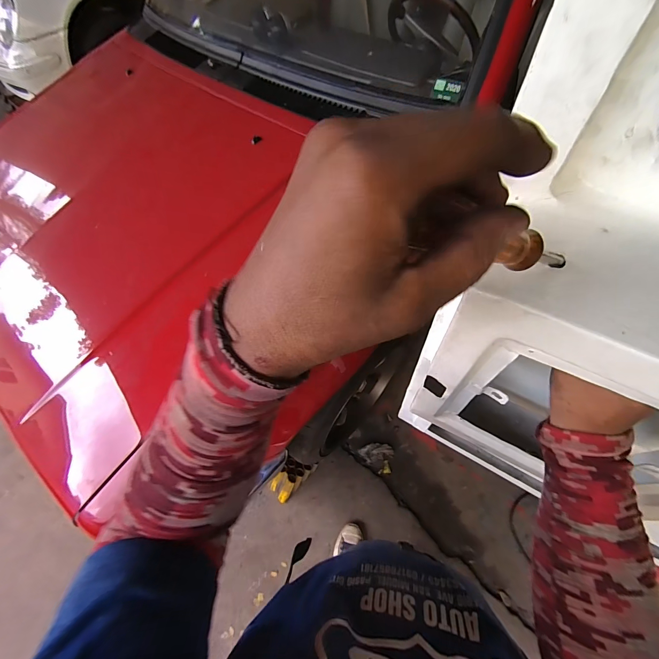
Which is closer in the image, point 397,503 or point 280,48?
point 280,48

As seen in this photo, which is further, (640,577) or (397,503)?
(397,503)

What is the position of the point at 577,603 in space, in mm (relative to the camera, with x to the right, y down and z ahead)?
(178, 196, 225)

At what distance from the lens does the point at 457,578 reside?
1.050 feet

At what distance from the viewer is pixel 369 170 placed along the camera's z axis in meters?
0.089

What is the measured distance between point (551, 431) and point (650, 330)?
10.5 centimetres

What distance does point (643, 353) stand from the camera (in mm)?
167

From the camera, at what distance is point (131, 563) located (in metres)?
0.193

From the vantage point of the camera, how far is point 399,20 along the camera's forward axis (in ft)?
3.575

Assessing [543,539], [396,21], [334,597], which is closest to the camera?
[543,539]

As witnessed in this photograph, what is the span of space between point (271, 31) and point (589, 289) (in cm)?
121.0

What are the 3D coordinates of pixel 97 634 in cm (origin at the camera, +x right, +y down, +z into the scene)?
(-12.4, 16.3, 16.7)

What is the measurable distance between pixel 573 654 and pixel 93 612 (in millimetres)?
316

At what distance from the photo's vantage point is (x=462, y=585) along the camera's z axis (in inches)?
12.22

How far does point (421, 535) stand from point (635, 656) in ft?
3.726

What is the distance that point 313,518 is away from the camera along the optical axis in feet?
3.922

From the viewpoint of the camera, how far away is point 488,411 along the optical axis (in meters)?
0.448

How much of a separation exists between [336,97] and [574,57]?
824mm

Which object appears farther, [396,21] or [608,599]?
[396,21]

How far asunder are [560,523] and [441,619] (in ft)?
0.470

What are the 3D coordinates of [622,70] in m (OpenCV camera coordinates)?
(0.159, -0.141, 0.170)

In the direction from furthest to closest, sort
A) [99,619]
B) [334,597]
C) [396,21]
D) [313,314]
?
[396,21]
[334,597]
[99,619]
[313,314]

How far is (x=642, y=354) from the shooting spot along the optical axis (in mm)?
167
